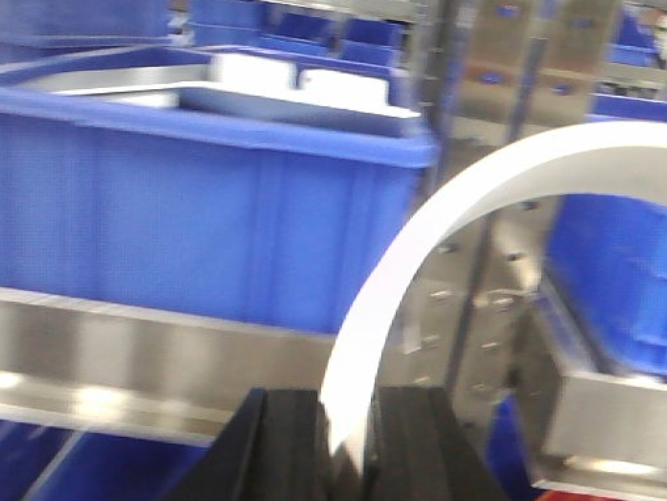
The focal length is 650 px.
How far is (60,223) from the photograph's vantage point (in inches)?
18.70

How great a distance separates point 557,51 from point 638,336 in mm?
231

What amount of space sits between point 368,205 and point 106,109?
7.33 inches

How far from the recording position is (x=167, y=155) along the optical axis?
44.3cm

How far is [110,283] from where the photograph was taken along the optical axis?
48.6 cm

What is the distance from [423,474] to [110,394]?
463 millimetres

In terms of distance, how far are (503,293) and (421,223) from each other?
428 millimetres

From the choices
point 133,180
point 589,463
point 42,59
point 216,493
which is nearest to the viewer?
point 216,493

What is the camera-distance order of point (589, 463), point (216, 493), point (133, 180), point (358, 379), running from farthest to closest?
point (589, 463) > point (133, 180) > point (358, 379) > point (216, 493)

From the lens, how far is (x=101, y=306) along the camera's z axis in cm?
48.5

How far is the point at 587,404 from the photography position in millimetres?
499

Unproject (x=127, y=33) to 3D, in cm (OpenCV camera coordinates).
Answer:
(-28.4, -30.0, 89.7)

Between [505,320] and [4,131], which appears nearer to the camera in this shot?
[4,131]

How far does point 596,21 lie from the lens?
480 millimetres

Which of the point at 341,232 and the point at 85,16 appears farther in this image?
the point at 85,16

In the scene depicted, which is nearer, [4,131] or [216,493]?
[216,493]

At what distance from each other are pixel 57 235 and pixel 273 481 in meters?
0.439

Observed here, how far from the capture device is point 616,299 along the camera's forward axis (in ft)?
1.817

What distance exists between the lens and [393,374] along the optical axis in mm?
579

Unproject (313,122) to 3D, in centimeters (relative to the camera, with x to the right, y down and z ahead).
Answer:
(-1.5, -9.4, 47.6)

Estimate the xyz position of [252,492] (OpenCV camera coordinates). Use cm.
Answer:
(-1.1, 3.2, 8.6)

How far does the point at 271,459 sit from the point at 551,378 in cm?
47.4

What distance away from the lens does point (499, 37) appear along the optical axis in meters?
0.484
